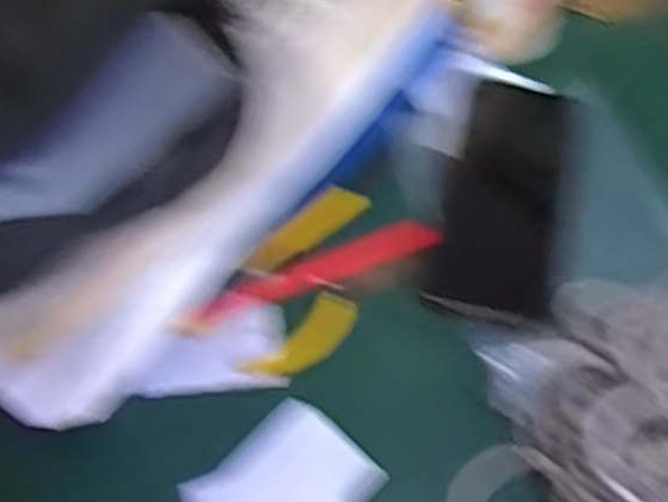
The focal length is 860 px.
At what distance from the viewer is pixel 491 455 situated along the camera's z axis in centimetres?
43.3

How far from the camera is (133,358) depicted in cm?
36.4

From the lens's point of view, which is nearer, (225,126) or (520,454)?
(225,126)

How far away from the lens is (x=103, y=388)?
0.359 meters

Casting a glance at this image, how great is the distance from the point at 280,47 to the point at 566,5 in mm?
218

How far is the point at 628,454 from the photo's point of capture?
386 millimetres

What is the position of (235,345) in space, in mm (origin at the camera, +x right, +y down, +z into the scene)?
(-52, 50, 453)

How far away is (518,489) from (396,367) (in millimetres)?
86

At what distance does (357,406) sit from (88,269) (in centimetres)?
16.2

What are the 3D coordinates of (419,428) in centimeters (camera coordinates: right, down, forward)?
(4.4, 9.2, 44.3)

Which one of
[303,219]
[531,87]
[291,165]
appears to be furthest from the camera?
[531,87]

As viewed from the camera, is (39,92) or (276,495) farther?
(276,495)

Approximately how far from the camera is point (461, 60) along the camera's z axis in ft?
1.763

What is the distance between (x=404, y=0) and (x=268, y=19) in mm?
73

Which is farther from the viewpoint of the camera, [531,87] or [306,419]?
[531,87]

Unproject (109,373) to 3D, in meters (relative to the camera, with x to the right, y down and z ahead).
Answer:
(-0.096, 0.052, 0.360)

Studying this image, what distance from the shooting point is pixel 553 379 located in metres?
0.439

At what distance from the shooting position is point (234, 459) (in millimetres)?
434

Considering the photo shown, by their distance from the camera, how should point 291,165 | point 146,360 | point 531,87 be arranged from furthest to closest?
point 531,87 → point 291,165 → point 146,360

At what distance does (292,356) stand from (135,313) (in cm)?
11.8

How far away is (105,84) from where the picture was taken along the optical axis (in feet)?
1.200

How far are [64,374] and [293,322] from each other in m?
0.145

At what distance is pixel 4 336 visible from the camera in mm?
363
